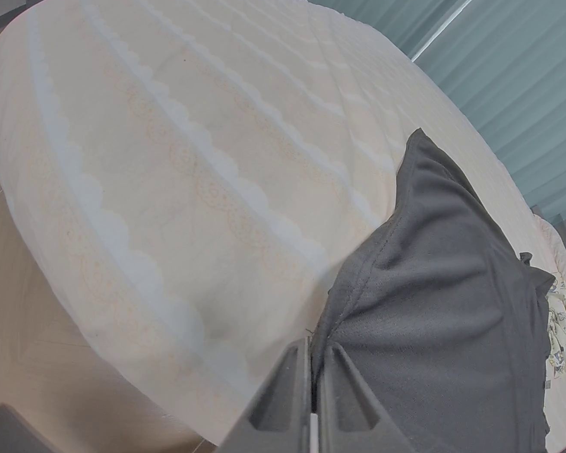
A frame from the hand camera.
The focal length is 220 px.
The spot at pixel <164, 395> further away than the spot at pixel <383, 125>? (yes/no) no
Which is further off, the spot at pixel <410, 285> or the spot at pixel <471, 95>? Probably the spot at pixel <471, 95>.
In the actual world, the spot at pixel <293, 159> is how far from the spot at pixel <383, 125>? Estimated: 19.1 cm.
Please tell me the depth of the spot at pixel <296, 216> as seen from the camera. About 14.9 cm from the camera.
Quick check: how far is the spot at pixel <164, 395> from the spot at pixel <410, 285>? About 17.5 cm.
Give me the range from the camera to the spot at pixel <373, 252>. Estimated at 14.9 cm.
